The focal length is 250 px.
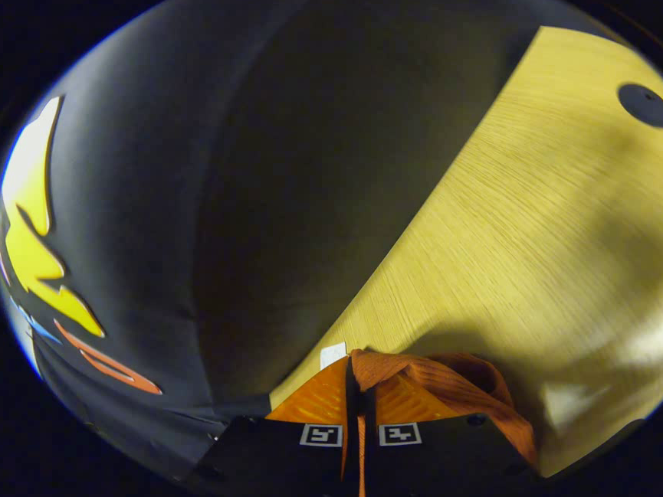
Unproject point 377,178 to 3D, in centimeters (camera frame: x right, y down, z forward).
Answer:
(3.8, -6.8, 19.9)

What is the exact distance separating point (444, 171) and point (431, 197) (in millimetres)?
33

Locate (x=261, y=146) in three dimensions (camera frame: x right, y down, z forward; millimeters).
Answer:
(-49, -78, 151)

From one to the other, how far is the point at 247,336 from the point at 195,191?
0.235m

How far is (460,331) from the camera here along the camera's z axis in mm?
158

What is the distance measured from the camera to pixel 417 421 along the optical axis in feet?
0.214

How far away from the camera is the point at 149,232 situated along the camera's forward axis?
0.529 ft

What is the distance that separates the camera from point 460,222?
0.184 m

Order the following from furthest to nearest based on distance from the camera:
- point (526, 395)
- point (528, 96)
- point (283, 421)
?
point (528, 96) → point (526, 395) → point (283, 421)

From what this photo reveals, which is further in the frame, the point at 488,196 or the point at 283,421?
the point at 488,196

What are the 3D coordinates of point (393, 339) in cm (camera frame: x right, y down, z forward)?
(6.1, 10.5, 22.7)

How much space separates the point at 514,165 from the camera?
13.7 cm

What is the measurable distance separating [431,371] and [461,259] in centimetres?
10.7

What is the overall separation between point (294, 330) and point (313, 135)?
28.4cm

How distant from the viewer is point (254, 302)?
10.20 inches

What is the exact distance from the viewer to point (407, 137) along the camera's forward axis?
176 mm

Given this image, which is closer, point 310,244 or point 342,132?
point 342,132

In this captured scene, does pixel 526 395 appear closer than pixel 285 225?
Yes

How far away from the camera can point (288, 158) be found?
16.4 cm

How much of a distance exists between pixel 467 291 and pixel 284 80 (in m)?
0.213

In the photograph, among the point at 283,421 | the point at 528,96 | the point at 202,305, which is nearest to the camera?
the point at 283,421

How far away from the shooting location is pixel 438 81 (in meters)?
0.141

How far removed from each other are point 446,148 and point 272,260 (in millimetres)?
202
